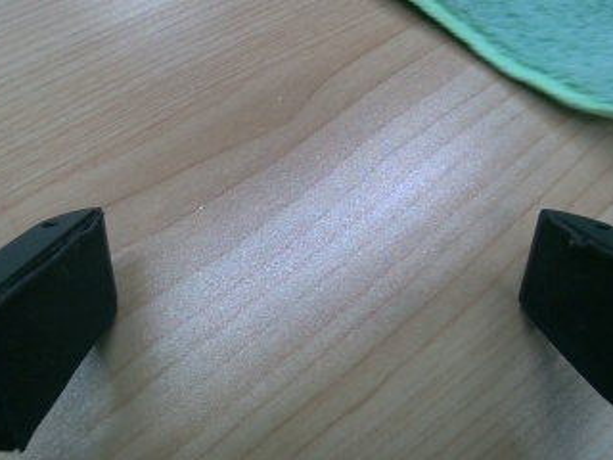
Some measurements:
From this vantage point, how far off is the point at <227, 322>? About 94 mm from the camera.
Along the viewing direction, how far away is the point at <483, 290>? I'd say 100 mm.
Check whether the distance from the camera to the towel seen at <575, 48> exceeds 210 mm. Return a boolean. false
